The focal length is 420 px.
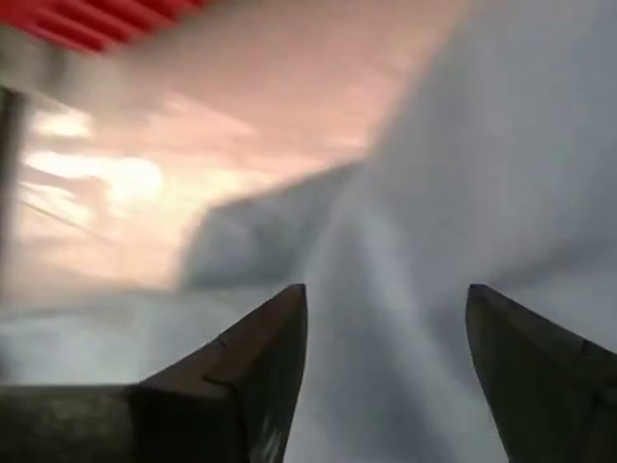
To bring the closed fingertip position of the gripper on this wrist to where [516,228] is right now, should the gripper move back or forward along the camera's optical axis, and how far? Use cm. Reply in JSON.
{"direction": "forward", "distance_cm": 6.8}

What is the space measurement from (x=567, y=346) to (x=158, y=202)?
0.346 m

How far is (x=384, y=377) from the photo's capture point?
0.210 meters

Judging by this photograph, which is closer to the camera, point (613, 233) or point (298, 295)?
point (298, 295)

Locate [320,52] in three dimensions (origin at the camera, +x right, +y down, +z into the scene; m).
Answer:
(0.008, -0.113, 0.264)

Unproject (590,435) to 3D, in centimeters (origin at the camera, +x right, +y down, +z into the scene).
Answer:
(4.1, 3.0, 5.6)

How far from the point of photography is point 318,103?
26.1cm

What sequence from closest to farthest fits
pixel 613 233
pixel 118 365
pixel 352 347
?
pixel 613 233
pixel 352 347
pixel 118 365

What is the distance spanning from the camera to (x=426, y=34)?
0.216 metres

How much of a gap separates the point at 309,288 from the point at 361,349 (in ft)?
0.160

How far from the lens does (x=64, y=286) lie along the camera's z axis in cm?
46.5

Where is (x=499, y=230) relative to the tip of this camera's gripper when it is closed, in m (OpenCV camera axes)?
(0.065, -0.019, 0.073)

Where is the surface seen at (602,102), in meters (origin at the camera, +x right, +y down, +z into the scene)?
(0.120, -0.053, 0.159)

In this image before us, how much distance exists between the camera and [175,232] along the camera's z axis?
344 mm

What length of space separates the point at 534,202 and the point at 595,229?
2.6cm

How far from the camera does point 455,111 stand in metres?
0.200

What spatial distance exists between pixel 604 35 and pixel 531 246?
92 mm

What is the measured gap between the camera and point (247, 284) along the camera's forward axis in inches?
11.15

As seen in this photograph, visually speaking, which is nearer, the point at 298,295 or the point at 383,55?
the point at 298,295

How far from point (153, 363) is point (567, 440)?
33.4 centimetres

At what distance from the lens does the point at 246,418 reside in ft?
0.213

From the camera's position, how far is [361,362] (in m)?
0.220

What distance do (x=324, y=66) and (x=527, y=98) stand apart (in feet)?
0.421

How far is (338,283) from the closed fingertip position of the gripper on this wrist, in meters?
0.128

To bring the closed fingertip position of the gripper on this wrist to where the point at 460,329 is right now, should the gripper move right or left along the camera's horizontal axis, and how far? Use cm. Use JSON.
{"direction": "right", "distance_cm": 4.9}

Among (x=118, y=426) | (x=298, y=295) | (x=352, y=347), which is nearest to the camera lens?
(x=118, y=426)
